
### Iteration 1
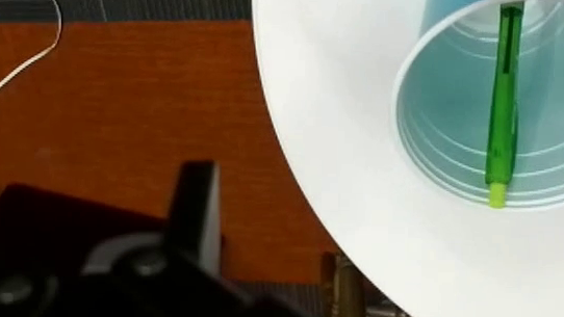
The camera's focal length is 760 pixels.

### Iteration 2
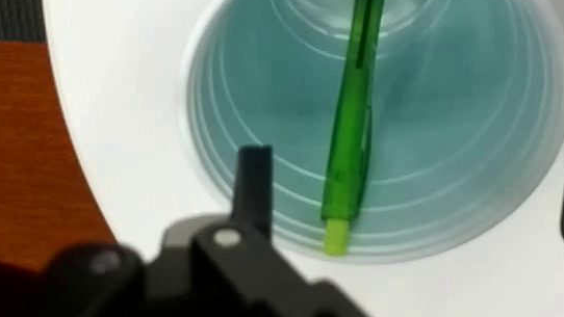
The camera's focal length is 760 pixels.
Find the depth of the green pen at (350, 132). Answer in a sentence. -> The depth at the green pen at (350, 132) is 21.9 cm.
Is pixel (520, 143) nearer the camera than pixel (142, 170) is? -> Yes
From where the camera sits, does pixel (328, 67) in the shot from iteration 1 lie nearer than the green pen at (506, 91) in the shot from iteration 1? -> No
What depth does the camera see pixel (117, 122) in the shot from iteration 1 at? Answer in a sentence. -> Pixel (117, 122) in the shot from iteration 1 sits 131.6 cm from the camera.
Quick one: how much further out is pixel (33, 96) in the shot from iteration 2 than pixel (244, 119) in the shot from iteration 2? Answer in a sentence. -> Measured from the camera, pixel (33, 96) in the shot from iteration 2 sits behind pixel (244, 119) in the shot from iteration 2 by 87.7 cm.
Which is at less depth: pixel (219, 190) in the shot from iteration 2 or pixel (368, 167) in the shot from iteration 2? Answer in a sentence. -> In the comparison between pixel (219, 190) in the shot from iteration 2 and pixel (368, 167) in the shot from iteration 2, the closer to the camera is pixel (219, 190) in the shot from iteration 2.
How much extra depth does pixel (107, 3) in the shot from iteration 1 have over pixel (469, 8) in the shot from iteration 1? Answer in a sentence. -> Subtracting the depth of pixel (469, 8) in the shot from iteration 1 from that of pixel (107, 3) in the shot from iteration 1 gives 91.7 cm.
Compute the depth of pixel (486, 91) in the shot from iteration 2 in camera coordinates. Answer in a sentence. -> Along the camera's viewing axis, pixel (486, 91) in the shot from iteration 2 is 22.7 cm out.
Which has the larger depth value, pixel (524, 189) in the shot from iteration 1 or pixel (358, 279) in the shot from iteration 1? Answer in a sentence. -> Comparing pixel (524, 189) in the shot from iteration 1 with pixel (358, 279) in the shot from iteration 1, the object at greater depth is pixel (358, 279) in the shot from iteration 1.
